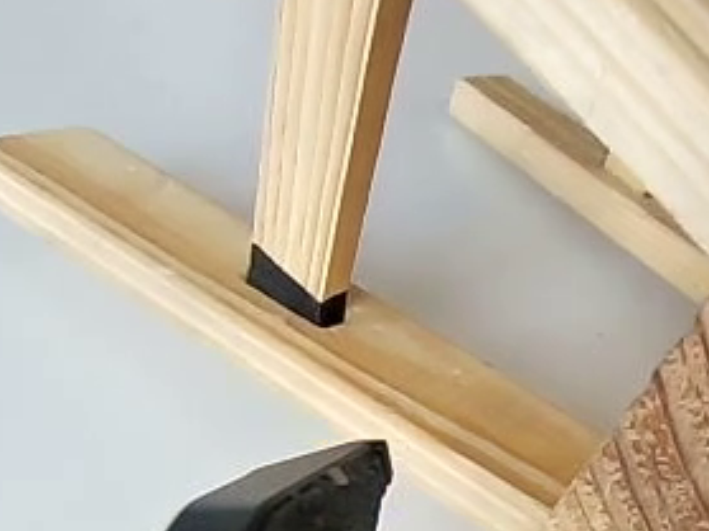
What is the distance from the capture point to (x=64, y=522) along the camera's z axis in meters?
0.203

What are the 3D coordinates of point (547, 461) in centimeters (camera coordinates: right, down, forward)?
(5.3, 5.4, 20.7)

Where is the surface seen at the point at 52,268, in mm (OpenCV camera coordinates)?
(-90, 3, 274)

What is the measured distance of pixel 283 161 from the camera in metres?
0.223

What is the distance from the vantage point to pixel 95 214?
268 mm

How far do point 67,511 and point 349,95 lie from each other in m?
0.122

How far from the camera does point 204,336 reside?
0.249 m

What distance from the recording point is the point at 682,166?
0.123m

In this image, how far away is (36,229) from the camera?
28.4cm

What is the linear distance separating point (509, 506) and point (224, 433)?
0.082 metres

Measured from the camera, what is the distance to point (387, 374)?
22.7 cm

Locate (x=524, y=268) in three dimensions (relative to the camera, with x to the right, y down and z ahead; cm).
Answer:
(6.6, 0.0, 30.4)

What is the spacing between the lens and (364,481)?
93 mm

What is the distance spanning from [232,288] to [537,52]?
137 mm

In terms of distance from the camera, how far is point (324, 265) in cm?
22.8

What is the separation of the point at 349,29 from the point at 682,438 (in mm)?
123
